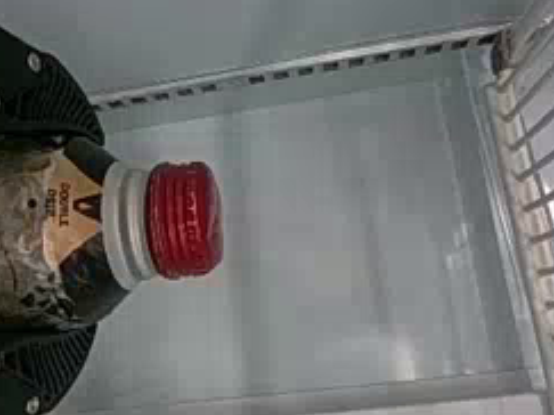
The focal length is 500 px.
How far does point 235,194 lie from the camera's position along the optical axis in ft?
1.02

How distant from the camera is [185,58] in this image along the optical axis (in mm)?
258

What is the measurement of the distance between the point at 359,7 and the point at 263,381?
0.681ft

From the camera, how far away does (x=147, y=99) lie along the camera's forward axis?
0.950 feet

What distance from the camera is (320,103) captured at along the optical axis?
1.028 ft

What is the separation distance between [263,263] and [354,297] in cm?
5.8

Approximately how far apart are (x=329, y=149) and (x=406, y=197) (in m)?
0.06

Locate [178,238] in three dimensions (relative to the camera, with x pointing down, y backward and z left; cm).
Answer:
(0.8, -13.0, 2.6)

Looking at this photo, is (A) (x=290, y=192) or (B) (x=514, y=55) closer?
(B) (x=514, y=55)

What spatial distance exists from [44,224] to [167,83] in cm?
16.7

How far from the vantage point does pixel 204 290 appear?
11.85 inches

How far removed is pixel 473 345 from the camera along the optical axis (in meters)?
0.28

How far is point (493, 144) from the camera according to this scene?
28.9 cm

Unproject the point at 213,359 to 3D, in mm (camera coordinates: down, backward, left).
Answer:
(91, -292, 39)

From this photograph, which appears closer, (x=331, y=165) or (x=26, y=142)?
(x=26, y=142)

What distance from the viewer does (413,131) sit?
1.001 feet

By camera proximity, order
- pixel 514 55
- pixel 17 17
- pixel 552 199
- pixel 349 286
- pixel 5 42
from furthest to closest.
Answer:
pixel 349 286 > pixel 514 55 > pixel 552 199 > pixel 17 17 > pixel 5 42

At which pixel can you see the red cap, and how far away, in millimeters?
(185, 222), 130 millimeters
